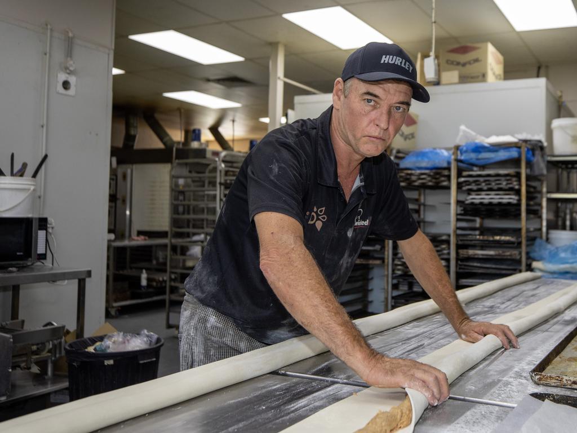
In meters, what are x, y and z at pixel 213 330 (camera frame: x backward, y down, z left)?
(-1.67, 0.33, 0.22)

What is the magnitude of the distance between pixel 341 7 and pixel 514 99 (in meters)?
1.66

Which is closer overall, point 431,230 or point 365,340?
point 365,340

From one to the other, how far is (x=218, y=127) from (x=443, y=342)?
9897mm

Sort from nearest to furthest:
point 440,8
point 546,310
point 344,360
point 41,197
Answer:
point 344,360 → point 546,310 → point 41,197 → point 440,8

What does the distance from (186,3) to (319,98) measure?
1.48 meters

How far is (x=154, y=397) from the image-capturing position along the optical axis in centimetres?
104

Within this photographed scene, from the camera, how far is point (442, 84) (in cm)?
517

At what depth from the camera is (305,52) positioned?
20.6ft

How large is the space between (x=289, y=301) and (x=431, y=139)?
4.32m

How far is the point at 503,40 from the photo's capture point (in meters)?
5.84

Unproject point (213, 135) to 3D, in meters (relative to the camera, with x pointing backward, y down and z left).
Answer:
(-11.19, -1.58, 1.45)

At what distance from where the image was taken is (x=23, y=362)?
9.96ft

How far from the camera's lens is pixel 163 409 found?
1.06m

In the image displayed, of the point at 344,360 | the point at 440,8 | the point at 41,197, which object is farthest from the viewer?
the point at 440,8

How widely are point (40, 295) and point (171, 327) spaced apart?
2057 mm

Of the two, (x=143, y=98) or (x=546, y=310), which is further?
(x=143, y=98)

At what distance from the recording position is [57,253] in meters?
3.73

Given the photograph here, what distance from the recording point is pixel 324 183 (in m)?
1.53

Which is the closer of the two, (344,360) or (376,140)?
(344,360)

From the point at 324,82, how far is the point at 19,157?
4908 mm

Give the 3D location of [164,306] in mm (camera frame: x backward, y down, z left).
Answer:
(-7066, 1105, 1527)

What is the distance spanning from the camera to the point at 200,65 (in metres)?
6.85
